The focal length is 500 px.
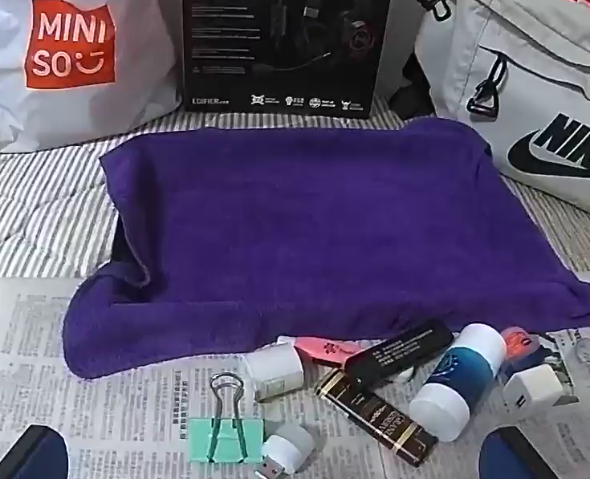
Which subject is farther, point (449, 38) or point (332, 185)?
point (449, 38)

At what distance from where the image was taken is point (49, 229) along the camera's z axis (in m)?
0.39

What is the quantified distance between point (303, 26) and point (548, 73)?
252 millimetres

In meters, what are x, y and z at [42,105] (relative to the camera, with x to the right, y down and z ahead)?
(-0.241, -0.135, 0.420)

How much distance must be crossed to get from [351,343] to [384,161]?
21.1 cm

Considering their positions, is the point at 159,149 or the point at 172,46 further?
the point at 172,46

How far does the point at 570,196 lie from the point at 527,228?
0.426 feet

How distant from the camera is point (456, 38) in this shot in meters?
0.45

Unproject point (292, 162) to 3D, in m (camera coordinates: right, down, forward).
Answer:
(-0.002, -0.072, 0.455)

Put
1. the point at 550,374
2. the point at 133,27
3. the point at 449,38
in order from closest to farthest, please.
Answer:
the point at 550,374
the point at 133,27
the point at 449,38

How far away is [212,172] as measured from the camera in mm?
438

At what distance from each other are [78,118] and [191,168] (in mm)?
134

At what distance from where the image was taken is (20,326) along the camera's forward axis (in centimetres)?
30.4

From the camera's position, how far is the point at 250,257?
371mm

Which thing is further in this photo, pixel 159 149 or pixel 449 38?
pixel 449 38

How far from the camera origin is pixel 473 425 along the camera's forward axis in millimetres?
283

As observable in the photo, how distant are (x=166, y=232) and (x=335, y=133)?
7.26 inches

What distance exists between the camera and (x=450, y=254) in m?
0.39

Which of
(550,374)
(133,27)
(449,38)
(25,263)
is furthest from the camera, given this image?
(449,38)

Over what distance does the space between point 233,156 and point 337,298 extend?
0.642 feet

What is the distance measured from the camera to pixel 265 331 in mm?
307

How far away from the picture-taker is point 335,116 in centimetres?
55.5

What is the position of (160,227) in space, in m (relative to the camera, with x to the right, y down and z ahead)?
(-0.107, -0.011, 0.386)
